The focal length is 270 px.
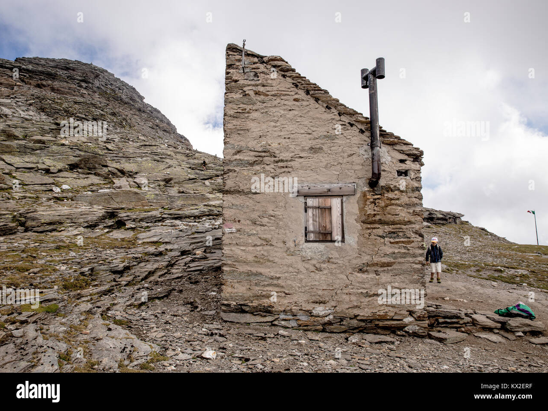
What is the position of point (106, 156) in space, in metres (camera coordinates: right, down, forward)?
(-9.70, -2.84, 15.82)

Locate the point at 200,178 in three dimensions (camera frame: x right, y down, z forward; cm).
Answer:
(-439, -161, 1630)

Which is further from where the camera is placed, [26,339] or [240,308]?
[240,308]

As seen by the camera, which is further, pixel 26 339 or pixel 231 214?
pixel 231 214

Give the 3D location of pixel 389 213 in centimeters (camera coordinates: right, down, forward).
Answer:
(256, 18, 603)

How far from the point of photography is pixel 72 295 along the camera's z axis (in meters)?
6.12

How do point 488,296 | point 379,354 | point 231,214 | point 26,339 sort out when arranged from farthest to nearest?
point 488,296, point 231,214, point 379,354, point 26,339

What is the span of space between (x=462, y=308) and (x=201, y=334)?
642cm

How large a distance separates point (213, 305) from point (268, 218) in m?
2.59

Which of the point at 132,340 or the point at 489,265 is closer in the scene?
the point at 132,340

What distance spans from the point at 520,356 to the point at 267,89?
7535mm

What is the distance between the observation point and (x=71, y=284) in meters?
6.47

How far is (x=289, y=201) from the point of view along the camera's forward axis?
20.1ft

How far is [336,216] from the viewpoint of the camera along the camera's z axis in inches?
240

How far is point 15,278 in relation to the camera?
6.15 metres

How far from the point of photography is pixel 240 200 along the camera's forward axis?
6.15 metres

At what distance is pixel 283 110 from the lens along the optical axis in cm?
642

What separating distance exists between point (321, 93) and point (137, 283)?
672 cm

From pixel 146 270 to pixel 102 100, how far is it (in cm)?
2415

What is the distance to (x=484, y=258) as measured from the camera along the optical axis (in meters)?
16.4

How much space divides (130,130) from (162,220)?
50.8 ft

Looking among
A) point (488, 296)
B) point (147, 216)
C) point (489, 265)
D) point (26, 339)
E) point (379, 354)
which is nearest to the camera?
point (26, 339)

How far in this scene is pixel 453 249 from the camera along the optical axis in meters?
19.3
